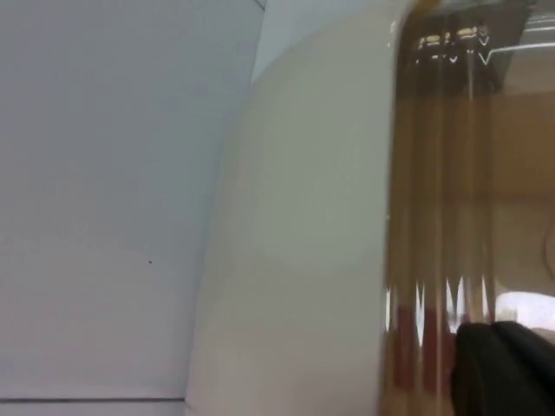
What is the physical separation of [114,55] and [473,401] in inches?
14.95

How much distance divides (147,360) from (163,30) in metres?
0.279

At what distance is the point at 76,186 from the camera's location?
0.385 meters

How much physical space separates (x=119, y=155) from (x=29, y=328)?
0.465 ft

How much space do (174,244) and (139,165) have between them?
0.265ft

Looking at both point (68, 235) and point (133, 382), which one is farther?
point (133, 382)

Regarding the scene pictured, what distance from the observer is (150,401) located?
45.8 centimetres

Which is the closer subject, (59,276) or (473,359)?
(473,359)

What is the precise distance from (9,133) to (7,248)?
0.239ft

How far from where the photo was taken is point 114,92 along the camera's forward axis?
1.343 feet

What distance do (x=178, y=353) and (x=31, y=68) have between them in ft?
0.877

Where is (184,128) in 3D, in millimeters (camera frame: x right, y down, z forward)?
(-87, -80, 479)

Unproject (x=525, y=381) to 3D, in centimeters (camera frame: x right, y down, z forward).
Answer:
(4.2, 2.8, 9.2)

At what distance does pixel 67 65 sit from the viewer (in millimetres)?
372

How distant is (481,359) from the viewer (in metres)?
0.100

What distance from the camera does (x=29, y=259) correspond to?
358mm

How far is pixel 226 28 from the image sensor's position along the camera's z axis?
52.4cm

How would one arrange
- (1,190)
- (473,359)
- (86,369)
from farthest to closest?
(86,369), (1,190), (473,359)

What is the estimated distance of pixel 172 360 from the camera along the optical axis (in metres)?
0.479

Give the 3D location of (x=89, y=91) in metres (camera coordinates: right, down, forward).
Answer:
(-0.139, -0.092, 0.390)

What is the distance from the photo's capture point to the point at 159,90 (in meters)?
0.450

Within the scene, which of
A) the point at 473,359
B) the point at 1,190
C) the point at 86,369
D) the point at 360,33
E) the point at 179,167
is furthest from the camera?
the point at 179,167

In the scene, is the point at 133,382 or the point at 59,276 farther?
the point at 133,382
